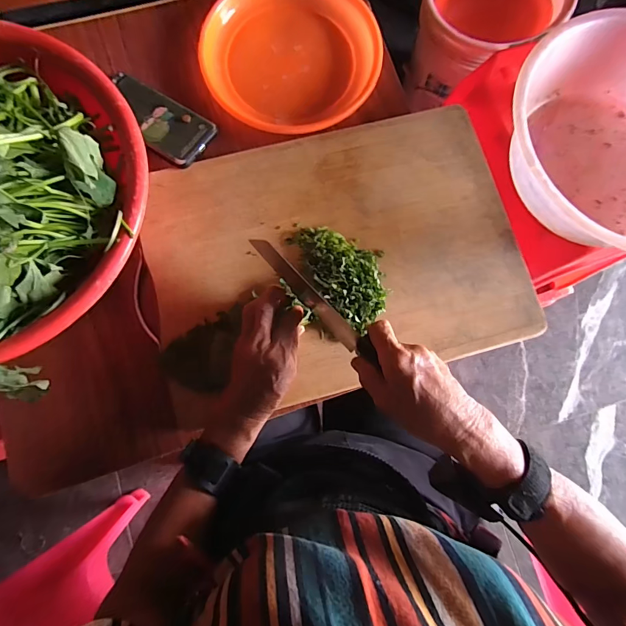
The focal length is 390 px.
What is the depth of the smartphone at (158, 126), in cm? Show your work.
Edges: (112, 77), (214, 137)
Physical size across the view ≈ 14.6 cm
Size in the image = √((214 − 112)² + (137 − 77)²) = 118 px
Depth = focal length × physical size / size in the image = 390 × 14.6 / 118 = 48.3 cm
